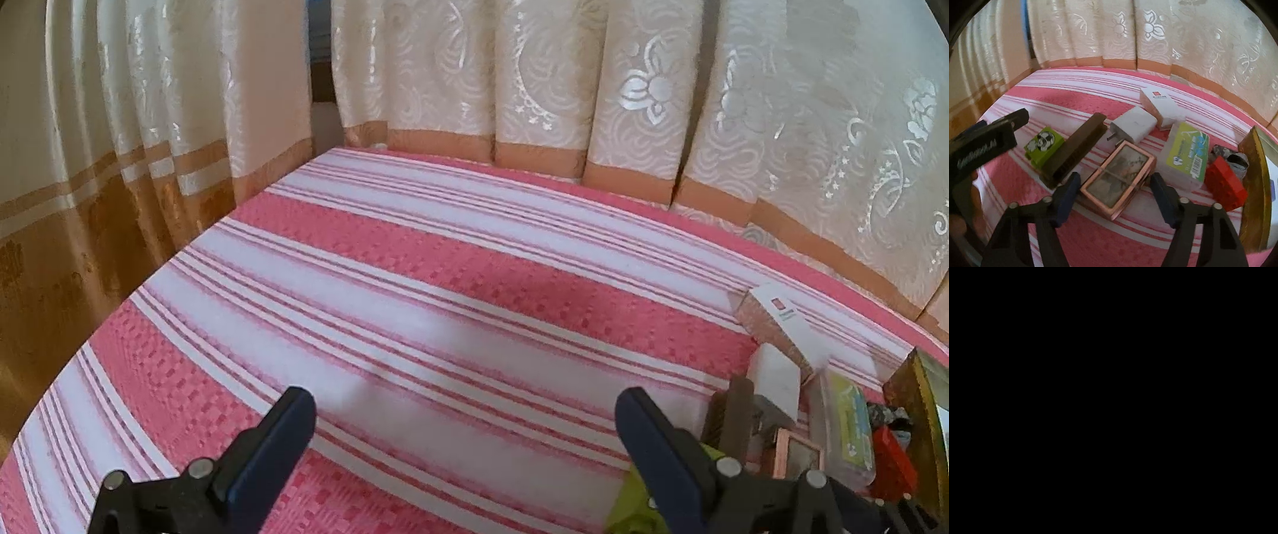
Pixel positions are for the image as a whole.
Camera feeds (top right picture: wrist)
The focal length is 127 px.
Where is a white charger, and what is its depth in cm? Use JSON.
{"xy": [1134, 127], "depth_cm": 13.9}
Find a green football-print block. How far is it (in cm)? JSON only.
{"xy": [1043, 146], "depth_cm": 11.0}
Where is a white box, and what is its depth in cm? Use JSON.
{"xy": [1160, 105], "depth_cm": 16.1}
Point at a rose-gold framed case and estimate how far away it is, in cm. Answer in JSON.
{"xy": [1119, 175], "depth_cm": 10.6}
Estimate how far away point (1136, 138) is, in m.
0.137
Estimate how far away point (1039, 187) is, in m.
0.114
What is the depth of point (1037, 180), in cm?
11.9
